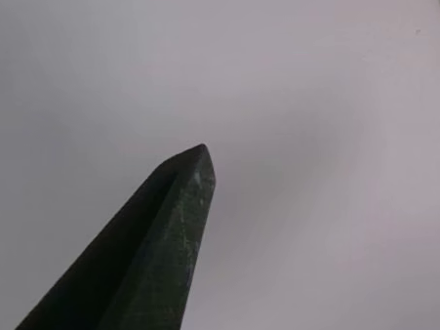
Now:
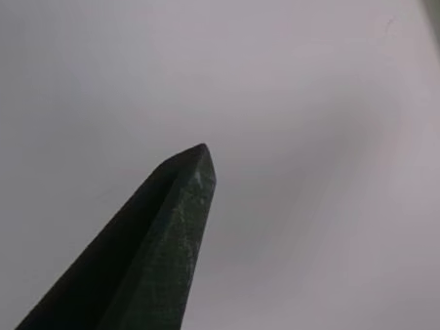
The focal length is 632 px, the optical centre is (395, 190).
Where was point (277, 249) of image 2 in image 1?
[306, 235]
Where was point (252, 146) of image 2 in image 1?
[284, 139]
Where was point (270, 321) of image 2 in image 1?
[298, 303]
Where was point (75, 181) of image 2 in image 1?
[120, 169]
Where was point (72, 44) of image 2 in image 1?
[121, 43]
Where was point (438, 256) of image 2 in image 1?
out of view
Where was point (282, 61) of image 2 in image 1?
[313, 61]
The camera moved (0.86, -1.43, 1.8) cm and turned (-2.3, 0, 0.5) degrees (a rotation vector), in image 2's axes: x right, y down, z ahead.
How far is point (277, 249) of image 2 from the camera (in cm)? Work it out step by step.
Match in image 1: (306, 235)
Lens distortion: small
Corrected for the turn = (306, 235) rotated by (2.3, 0, -0.5) degrees = (306, 210)
Shift in y = 210 - 249 = -39 px
Pixels from centre = 210 - 190 = 20 px
Depth = (focal length · move down - pixels from centre · move ahead) / shift = (632 · (-1.43) - 20 · 1.8) / (-39) = (-903.76 - 36) / (-39) = -939.76 / (-39) = 24.1 cm
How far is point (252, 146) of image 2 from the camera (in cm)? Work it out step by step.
Match in image 1: (284, 139)
Lens distortion: small
Corrected for the turn = (284, 139) rotated by (2.3, 0, -0.5) degrees = (283, 114)
Shift in y = 114 - 146 = -32 px
Pixels from centre = 114 - 190 = -76 px
Depth = (focal length · move down - pixels from centre · move ahead) / shift = (632 · (-1.43) - (-76) · 1.8) / (-32) = (-903.76 - (-136.8)) / (-32) = -766.96 / (-32) = 24.0 cm
